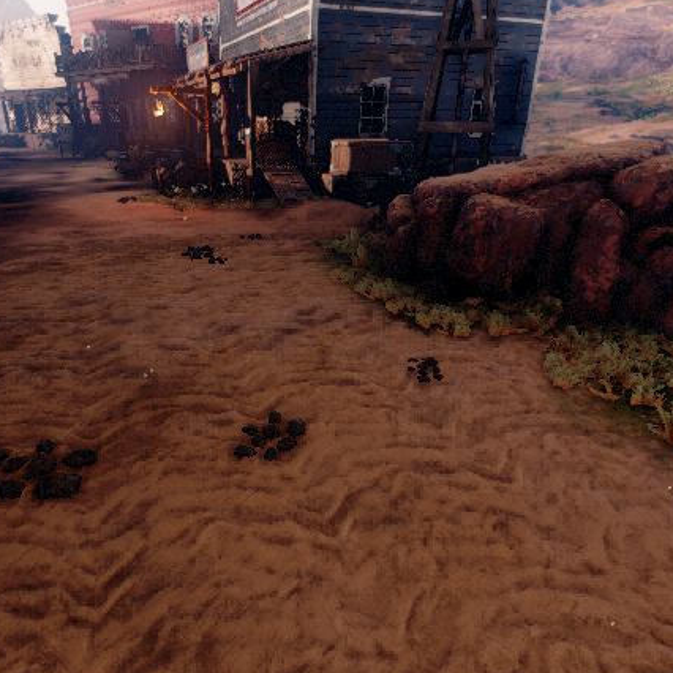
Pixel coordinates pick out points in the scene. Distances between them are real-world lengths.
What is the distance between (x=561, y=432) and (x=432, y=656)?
2.47 meters

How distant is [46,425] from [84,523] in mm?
1327

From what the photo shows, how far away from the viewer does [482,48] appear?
387 inches

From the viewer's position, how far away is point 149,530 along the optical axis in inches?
122

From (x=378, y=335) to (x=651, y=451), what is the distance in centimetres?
286

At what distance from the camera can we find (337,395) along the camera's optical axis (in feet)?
15.7

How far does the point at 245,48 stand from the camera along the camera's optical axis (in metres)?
18.6

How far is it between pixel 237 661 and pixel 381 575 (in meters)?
0.93

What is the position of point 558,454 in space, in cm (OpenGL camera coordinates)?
(170, -92, -415)

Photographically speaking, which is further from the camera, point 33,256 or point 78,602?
point 33,256

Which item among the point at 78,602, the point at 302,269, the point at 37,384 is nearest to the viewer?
the point at 78,602

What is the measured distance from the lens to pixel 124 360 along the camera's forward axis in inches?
205

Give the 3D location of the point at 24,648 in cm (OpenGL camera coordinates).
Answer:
(-155, -154, -235)

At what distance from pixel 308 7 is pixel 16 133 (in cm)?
3554

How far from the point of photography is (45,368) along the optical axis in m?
4.99

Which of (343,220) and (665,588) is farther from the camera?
(343,220)

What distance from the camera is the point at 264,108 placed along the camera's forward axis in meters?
18.0

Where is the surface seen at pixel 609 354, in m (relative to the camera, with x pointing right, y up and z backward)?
(2.79, -0.19, -5.60)

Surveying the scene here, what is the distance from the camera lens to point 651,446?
14.1ft

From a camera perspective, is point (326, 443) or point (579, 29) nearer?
point (326, 443)

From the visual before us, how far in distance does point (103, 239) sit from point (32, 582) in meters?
8.90

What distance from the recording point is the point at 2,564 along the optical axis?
279 centimetres

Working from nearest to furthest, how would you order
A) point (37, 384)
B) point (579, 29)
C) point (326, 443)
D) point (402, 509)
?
point (402, 509) → point (326, 443) → point (37, 384) → point (579, 29)
